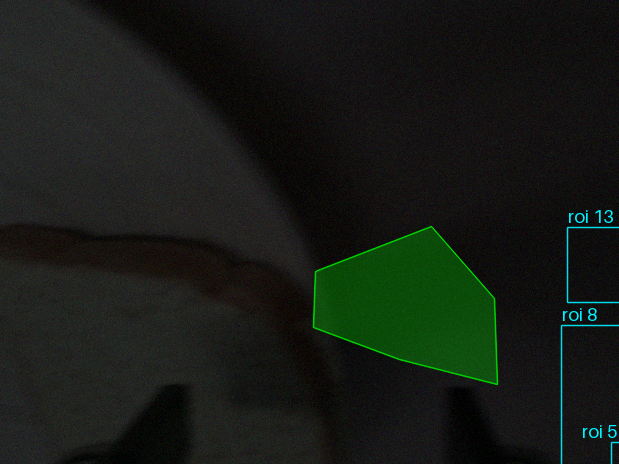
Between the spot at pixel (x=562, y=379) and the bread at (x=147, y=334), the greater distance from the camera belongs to the spot at pixel (x=562, y=379).
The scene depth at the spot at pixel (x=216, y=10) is one hundred seventy-four millimetres.
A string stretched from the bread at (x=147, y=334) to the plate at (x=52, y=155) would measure sixty-seven millimetres.
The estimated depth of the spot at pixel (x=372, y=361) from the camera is two hundred twenty millimetres.
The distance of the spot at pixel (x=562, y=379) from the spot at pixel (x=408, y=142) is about one hundred fifteen millimetres.
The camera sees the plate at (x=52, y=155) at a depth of one hundred eighty-one millimetres.
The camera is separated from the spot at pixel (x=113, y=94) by one hundred fifty-five millimetres.
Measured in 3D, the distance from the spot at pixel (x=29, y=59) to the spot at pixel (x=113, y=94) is twenty-seven millimetres.
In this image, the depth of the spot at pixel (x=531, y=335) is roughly one hundred ninety-nine millimetres.
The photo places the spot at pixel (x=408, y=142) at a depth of one hundred seventy-eight millimetres.
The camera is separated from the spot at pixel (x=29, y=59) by one hundred fifty-nine millimetres.
